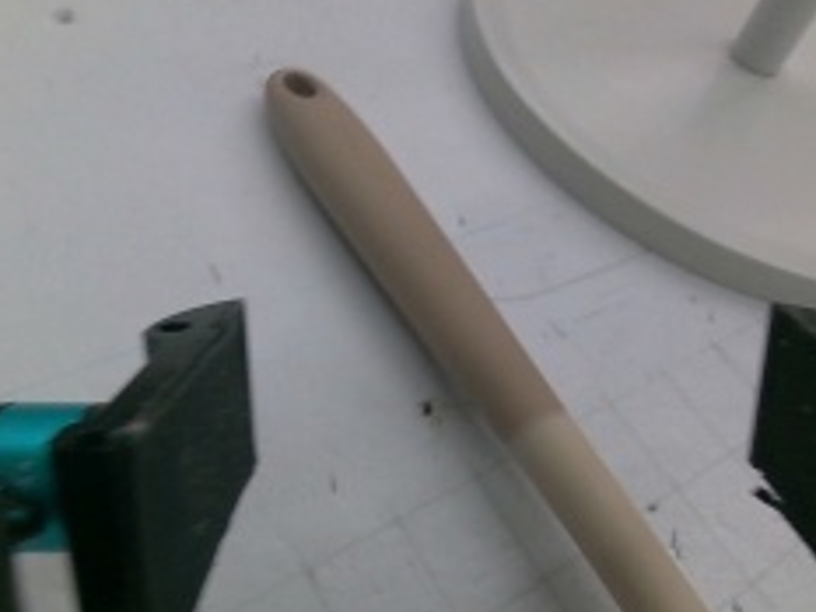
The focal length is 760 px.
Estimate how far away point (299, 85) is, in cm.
20.9
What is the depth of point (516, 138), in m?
0.23
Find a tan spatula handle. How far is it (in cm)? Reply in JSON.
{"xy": [334, 152], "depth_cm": 18.9}
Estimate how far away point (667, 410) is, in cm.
18.1
